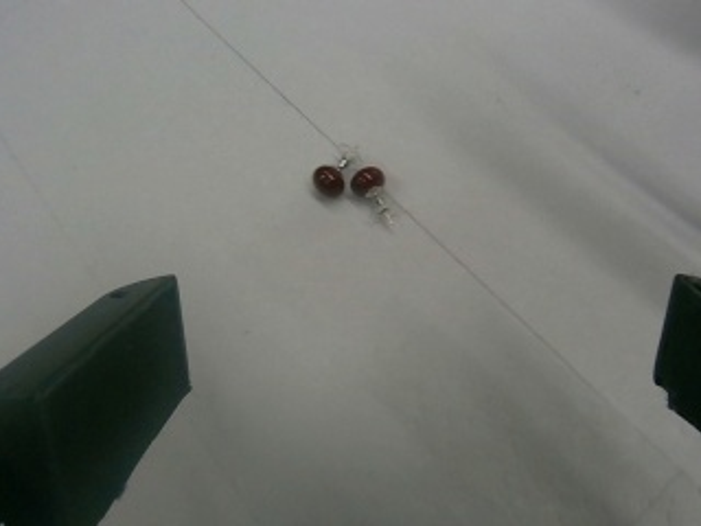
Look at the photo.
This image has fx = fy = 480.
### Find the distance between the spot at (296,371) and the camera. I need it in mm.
about 145 mm

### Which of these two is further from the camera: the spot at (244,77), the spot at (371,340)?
the spot at (244,77)

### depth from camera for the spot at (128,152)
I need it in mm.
about 183 mm

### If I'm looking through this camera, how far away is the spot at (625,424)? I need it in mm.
about 126 mm

